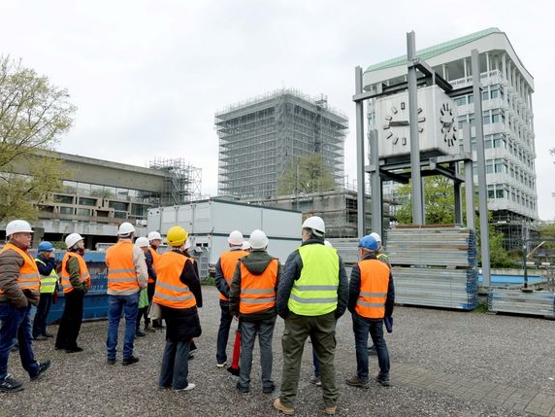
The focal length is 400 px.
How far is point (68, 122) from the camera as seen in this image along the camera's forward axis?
21137 mm

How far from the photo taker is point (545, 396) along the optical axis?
4707 mm

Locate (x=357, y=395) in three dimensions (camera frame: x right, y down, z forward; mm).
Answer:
(943, 2193, 4692)

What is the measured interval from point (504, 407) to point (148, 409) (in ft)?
12.6

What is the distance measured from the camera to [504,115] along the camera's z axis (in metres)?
50.9

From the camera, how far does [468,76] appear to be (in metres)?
55.0

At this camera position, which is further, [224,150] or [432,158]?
[224,150]

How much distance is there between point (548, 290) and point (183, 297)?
11.0 meters

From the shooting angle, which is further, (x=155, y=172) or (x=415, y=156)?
(x=155, y=172)

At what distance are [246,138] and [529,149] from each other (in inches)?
1742

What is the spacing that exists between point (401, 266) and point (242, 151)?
197ft

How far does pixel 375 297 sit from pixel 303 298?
131cm

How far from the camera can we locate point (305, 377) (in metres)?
5.31

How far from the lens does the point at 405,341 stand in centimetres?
744

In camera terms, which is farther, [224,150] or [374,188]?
[224,150]

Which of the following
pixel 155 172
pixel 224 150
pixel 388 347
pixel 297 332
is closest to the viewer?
pixel 297 332

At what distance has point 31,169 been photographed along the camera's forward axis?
2041cm

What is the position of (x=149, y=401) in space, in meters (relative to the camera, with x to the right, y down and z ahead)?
(-1.40, 2.12, 4.41)

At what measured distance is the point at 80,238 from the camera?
7067mm

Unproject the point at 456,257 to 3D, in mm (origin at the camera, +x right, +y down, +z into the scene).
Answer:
(4996, 1354, 11088)

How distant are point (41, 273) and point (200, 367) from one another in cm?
369

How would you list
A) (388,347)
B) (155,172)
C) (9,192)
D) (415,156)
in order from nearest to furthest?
(388,347) → (415,156) → (9,192) → (155,172)

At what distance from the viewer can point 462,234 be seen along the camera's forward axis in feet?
36.5
